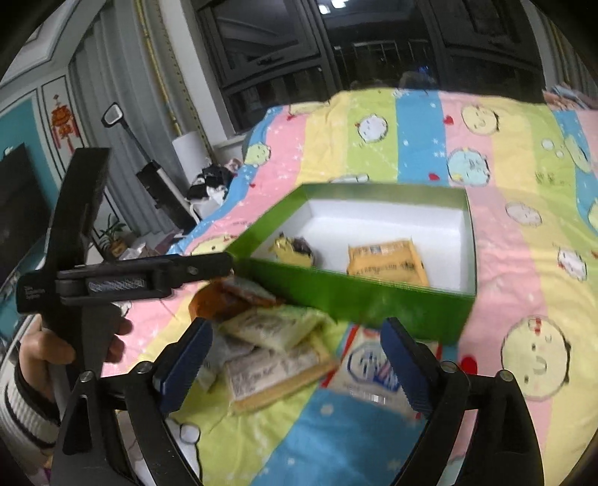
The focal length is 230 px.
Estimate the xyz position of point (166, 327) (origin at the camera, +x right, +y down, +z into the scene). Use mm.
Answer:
(-192, 105, 290)

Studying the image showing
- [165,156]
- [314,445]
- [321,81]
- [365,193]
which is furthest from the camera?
[165,156]

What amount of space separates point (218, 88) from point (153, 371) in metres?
1.483

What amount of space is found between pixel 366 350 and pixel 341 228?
222 mm

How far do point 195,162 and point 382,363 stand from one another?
116.8cm

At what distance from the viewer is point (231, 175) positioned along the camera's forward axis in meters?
0.665

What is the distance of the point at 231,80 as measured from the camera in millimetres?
1011

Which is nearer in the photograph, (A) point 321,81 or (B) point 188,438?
(B) point 188,438

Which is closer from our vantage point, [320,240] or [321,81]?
[320,240]

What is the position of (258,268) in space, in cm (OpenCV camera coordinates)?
(-4.1, 1.4, 24.2)

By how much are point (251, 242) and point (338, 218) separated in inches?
6.42

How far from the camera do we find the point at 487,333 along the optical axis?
15.8 cm

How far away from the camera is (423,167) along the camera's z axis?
42.6 centimetres

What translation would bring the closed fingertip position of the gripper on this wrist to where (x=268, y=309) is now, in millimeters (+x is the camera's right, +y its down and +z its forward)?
(-31, 20, 110)

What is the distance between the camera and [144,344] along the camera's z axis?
0.268 m

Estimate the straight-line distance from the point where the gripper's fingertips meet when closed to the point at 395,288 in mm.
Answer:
78

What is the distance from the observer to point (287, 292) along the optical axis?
24.4cm

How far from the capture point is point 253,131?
0.616m

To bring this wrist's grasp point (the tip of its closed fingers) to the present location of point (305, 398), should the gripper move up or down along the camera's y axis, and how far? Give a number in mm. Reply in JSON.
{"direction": "down", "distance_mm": 89}

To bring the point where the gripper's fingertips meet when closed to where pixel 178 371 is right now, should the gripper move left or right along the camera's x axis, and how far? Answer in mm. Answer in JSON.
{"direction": "left", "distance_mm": 46}

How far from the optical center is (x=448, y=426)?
0.040 m

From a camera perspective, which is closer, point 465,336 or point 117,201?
point 465,336

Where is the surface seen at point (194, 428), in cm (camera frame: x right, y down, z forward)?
(-9.9, 16.6, 16.0)

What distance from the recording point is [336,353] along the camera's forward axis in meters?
0.206

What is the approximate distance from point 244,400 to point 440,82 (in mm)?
1305

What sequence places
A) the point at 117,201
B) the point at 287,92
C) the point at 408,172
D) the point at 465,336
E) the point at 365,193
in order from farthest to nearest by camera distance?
the point at 117,201, the point at 287,92, the point at 408,172, the point at 365,193, the point at 465,336

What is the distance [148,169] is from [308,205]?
114.9 centimetres
